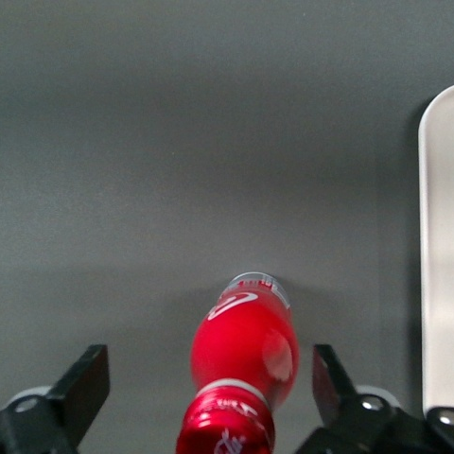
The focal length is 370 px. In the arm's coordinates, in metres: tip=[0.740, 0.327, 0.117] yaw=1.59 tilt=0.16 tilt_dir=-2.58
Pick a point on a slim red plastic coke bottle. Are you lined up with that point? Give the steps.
Slim red plastic coke bottle: at (246, 352)
Spot straight below the gripper: (206, 352)
Error right in the image ~ 0.018 m
Error up in the image ~ 0.003 m
Image right, in the arm's axes = (cos(yaw), sin(yaw)) = (cos(1.59), sin(1.59)) = (-0.019, 1.000)
Image up, in the arm's axes = (-sin(yaw), cos(yaw)) = (-1.000, -0.019)
Move = error right * image right + error up * image up = 0.018 * (-0.019, 1.000) + 0.003 * (-1.000, -0.019) = (-0.003, 0.018) m
New position = tip + move = (0.740, 0.327) + (-0.003, 0.018) = (0.737, 0.345) m
Distance to move = sqrt((-0.003)**2 + 0.018**2) = 0.018 m
Lined up (within 0.02 m)? 0.018 < 0.02, so yes
